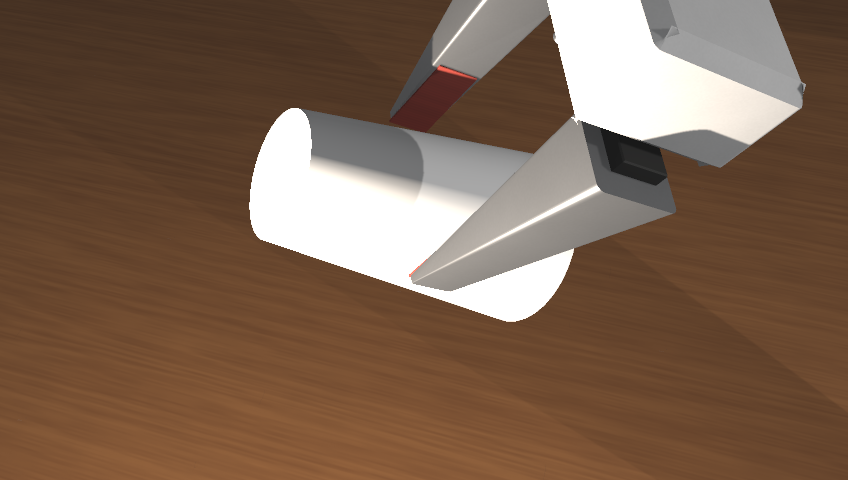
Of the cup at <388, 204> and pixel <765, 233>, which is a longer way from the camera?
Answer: That would be pixel <765, 233>.
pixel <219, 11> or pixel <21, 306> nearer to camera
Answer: Going with pixel <21, 306>.
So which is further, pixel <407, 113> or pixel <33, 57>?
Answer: Pixel <33, 57>.
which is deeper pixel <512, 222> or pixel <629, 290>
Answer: Pixel <629, 290>.
